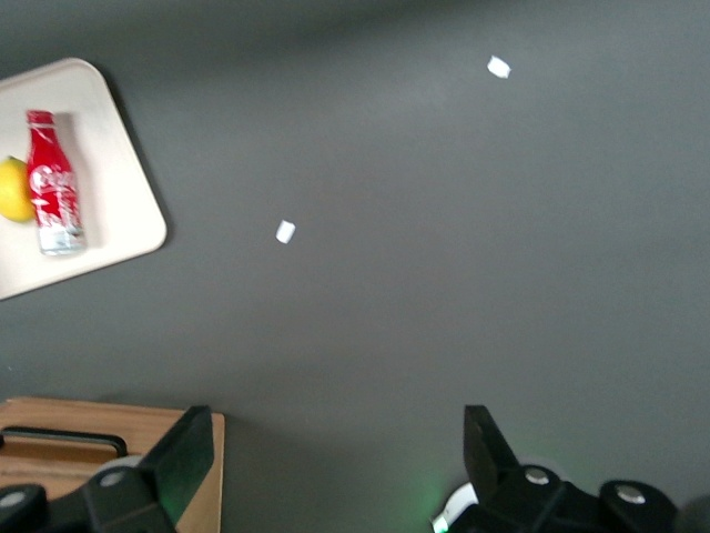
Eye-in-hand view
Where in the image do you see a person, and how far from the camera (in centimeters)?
I can't see the person here.

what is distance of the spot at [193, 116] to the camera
The spot at [193, 116] sits about 58.9 centimeters away.

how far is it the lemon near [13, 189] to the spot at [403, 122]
Best guess: 52.6 centimeters.

